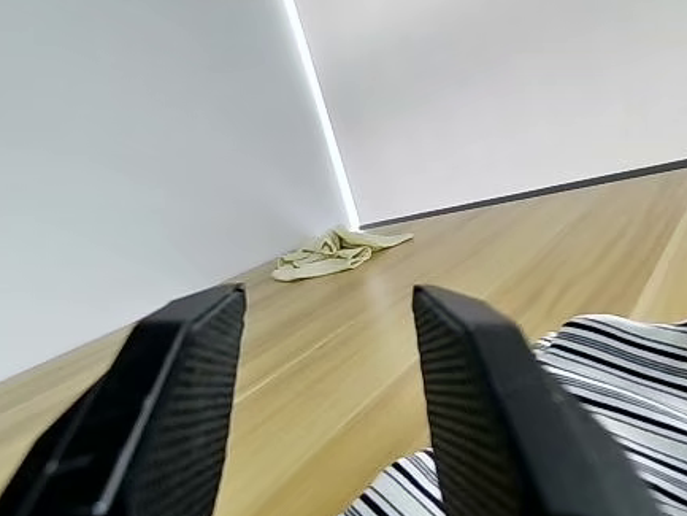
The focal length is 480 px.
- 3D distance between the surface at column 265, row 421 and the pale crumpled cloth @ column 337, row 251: 45.2cm.
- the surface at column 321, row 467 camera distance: 27.8cm.
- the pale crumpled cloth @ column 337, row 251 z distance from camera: 77.8cm.
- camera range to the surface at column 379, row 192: 104.4cm.
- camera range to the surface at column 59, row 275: 68.3cm.
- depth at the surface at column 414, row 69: 91.5cm.
